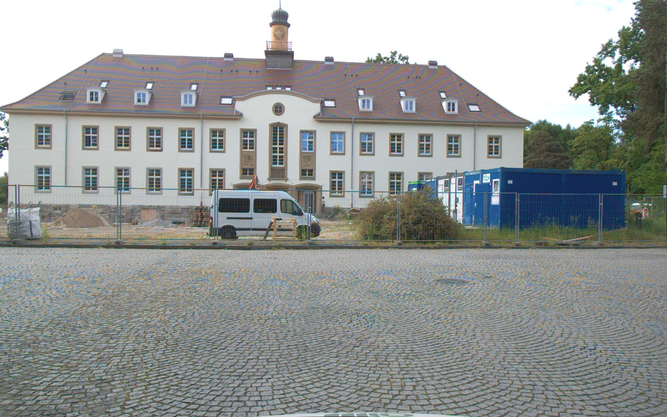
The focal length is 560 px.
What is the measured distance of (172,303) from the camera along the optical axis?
8622mm

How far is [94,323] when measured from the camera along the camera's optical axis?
7.16m

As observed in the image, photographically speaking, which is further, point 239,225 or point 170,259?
point 239,225

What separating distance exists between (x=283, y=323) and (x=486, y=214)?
21187mm

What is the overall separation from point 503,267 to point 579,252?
567cm

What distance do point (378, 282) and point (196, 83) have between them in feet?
169

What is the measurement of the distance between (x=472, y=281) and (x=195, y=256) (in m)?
8.15

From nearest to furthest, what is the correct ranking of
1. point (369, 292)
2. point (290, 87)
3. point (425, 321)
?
point (425, 321), point (369, 292), point (290, 87)

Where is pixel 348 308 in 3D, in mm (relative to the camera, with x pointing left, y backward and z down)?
(-135, -8264, 1443)

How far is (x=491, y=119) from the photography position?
57.0 metres

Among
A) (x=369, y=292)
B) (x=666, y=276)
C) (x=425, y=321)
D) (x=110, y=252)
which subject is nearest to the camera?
(x=425, y=321)

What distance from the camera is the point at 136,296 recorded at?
929cm

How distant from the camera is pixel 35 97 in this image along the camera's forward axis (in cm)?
5416

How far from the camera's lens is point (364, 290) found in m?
10.1

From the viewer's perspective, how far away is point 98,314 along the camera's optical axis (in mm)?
7757

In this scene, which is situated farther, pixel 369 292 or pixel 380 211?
pixel 380 211

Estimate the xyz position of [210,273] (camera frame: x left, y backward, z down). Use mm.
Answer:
(2817, -12247, 1427)

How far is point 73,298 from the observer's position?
9109mm

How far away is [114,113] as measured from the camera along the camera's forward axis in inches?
2090

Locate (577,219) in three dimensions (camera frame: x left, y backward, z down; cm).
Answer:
(-1096, -2576, 64)

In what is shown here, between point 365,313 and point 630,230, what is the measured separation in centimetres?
2096

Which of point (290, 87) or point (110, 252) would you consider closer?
point (110, 252)

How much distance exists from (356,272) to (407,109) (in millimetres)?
46735
